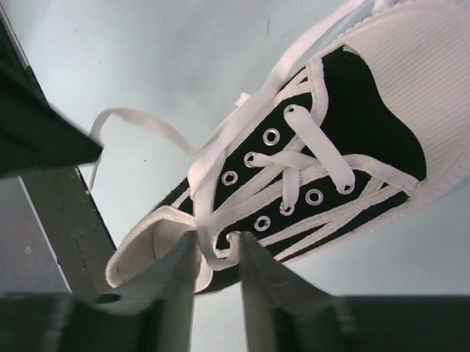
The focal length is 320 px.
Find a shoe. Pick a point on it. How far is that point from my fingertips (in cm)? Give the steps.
Where the fingertips would meet: pixel (217, 236), depth: about 14.9 cm
Shoe: pixel (345, 145), depth: about 15.3 cm
Forward = object depth - fingertip depth = 15.3 - 14.9 = 0.4 cm
Right of the fingertips: about 6.1 cm
Down from the fingertips: about -4.3 cm
Total distance = sqrt(forward^2 + right^2 + down^2) = sqrt(0.4^2 + 6.1^2 + (-4.3)^2) = 7.5 cm
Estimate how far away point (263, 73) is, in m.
0.217
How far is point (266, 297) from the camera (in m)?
0.074
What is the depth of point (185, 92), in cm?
25.8
